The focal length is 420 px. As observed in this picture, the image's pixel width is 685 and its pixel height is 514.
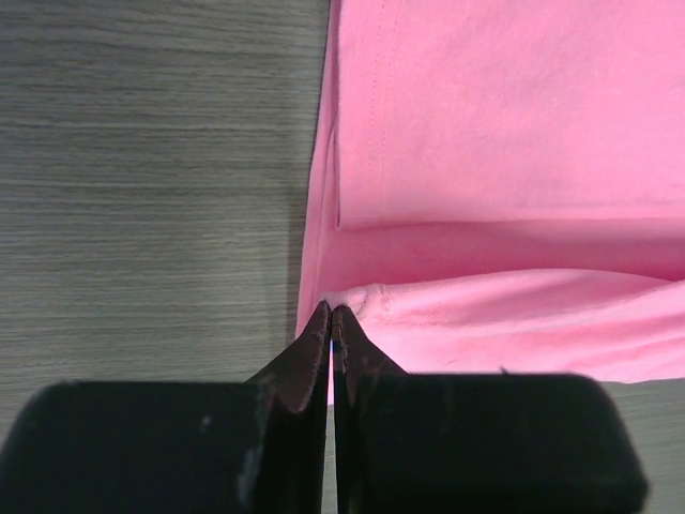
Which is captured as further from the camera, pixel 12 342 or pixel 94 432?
pixel 12 342

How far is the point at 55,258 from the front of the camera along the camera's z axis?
0.599 ft

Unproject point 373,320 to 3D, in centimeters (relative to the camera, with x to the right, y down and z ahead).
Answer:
(1.5, 3.1, 21.1)

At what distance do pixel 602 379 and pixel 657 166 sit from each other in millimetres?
145

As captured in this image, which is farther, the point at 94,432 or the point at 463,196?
the point at 463,196

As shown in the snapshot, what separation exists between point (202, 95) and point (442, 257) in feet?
0.433

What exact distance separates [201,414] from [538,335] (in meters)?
0.245

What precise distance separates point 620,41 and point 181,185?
0.653 ft

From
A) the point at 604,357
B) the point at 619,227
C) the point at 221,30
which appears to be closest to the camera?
the point at 221,30

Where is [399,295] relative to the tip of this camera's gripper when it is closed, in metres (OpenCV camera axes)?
(0.031, -0.001, 0.056)

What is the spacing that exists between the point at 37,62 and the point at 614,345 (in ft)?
1.043

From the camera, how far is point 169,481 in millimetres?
29

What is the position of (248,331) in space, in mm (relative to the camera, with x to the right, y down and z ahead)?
(-50, 38, 221)

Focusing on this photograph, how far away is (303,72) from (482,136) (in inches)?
3.33

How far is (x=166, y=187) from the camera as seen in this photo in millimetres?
177

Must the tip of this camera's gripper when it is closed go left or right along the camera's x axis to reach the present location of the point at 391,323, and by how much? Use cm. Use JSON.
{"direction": "right", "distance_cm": 2.8}

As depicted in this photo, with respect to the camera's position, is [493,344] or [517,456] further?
[493,344]

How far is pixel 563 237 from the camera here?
22.3cm

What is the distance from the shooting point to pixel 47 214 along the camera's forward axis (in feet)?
0.567

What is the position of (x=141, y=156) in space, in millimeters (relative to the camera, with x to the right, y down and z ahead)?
(-81, -41, 168)

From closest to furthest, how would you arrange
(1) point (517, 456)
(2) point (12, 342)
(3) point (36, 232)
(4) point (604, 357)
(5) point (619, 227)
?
(1) point (517, 456) → (3) point (36, 232) → (2) point (12, 342) → (5) point (619, 227) → (4) point (604, 357)

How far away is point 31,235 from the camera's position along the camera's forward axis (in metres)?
0.176

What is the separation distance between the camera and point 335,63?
0.164 meters

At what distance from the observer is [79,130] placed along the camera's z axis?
15.9cm

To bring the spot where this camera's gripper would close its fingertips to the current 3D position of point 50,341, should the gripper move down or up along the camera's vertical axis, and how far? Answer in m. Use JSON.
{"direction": "down", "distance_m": 0.022}

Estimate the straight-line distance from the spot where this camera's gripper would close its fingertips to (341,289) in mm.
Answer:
64

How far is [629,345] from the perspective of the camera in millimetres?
256
